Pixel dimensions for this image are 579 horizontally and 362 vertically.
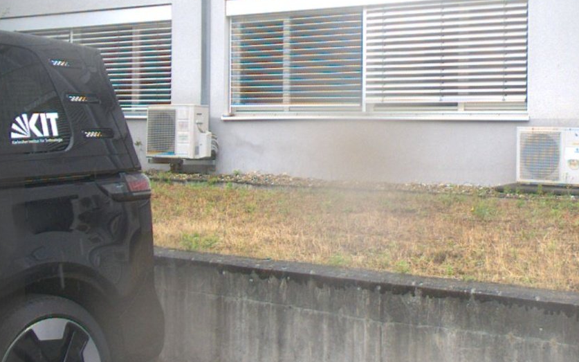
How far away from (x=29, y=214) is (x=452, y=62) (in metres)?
7.77

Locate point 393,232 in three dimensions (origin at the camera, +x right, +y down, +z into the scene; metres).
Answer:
(0.73, 0.34, 7.81)

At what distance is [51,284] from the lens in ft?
17.2

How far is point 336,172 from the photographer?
508 inches

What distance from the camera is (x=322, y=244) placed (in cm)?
710

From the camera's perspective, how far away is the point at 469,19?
39.2 feet

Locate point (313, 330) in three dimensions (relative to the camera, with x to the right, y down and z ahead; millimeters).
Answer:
(128, 768, 6082)

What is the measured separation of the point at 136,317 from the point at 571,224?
409cm

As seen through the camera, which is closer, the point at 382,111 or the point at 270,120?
the point at 382,111

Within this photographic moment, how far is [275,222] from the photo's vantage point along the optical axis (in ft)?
28.9

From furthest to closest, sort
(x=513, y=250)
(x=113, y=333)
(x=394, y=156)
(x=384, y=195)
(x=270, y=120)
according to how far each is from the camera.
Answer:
(x=270, y=120) → (x=394, y=156) → (x=384, y=195) → (x=513, y=250) → (x=113, y=333)

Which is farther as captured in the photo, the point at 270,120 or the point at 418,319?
the point at 270,120

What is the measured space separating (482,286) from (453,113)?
6625mm

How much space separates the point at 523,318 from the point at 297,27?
11.3 meters

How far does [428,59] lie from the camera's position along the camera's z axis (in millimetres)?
12114

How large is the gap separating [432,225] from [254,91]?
7.42m

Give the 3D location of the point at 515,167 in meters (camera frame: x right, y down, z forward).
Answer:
(2.32, -0.13, 11.40)

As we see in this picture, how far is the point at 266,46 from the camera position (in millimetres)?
13675

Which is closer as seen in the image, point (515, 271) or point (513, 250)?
point (515, 271)

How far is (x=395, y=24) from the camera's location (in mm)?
12744

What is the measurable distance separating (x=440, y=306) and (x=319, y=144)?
7.63m

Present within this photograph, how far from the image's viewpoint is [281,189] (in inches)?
480

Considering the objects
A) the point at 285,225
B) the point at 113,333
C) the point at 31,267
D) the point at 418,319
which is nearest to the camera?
the point at 31,267
